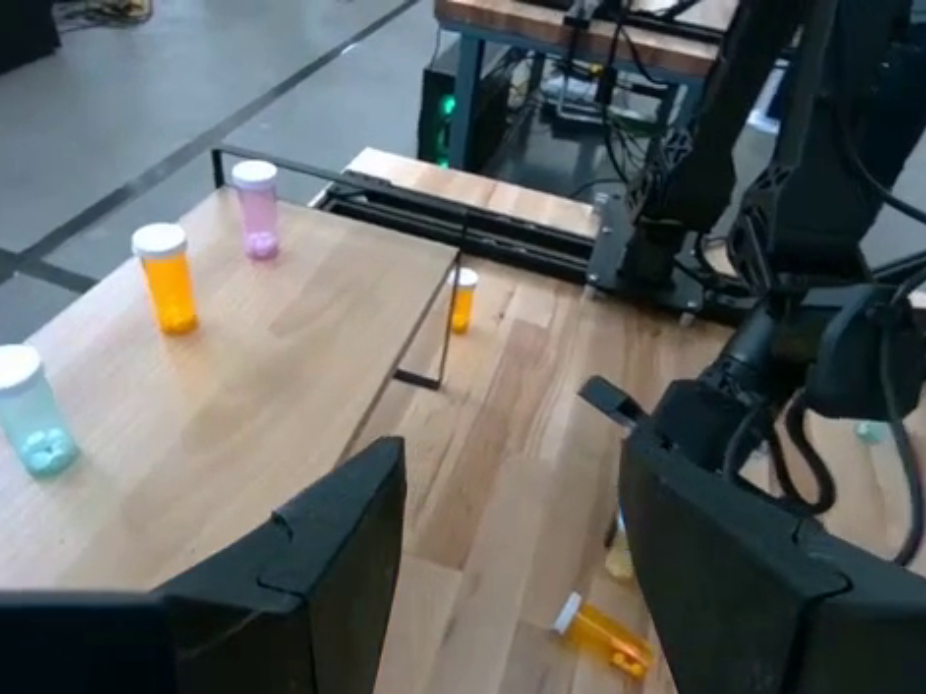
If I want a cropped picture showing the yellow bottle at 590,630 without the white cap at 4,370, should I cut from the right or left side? left
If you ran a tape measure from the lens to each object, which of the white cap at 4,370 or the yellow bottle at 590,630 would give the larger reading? the yellow bottle
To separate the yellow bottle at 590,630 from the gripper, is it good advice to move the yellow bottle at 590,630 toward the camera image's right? yes
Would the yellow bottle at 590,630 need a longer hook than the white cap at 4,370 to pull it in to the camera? yes
